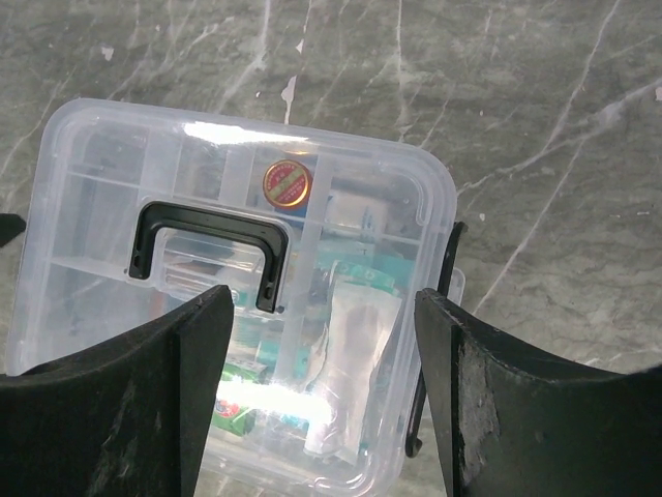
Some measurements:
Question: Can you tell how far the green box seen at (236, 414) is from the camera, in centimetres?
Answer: Seen from the camera, the green box seen at (236, 414) lies at a depth of 19.6 centimetres.

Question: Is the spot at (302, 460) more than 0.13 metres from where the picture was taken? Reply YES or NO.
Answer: YES

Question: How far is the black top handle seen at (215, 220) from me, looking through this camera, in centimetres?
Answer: The black top handle seen at (215, 220) lies at roughly 19.2 centimetres from the camera.

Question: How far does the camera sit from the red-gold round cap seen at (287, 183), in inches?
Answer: The distance from the camera to the red-gold round cap seen at (287, 183) is 7.4 inches.

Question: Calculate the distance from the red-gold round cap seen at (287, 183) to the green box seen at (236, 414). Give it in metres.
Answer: The actual distance between the red-gold round cap seen at (287, 183) and the green box seen at (236, 414) is close to 0.114 metres.

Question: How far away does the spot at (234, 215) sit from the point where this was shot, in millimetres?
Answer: From where the picture was taken, the spot at (234, 215) is about 190 millimetres away.

